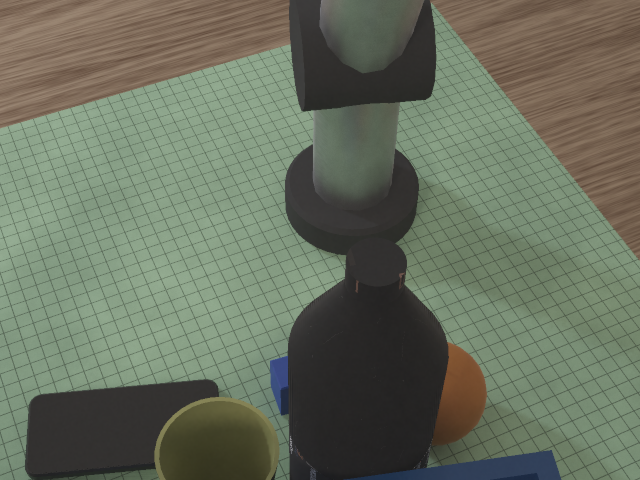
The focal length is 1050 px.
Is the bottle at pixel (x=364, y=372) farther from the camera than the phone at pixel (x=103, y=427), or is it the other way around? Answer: the phone
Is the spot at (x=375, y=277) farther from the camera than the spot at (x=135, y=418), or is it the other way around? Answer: the spot at (x=135, y=418)
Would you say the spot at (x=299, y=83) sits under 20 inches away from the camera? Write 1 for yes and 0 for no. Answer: 0
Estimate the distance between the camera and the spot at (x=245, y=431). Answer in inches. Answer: 28.3 inches
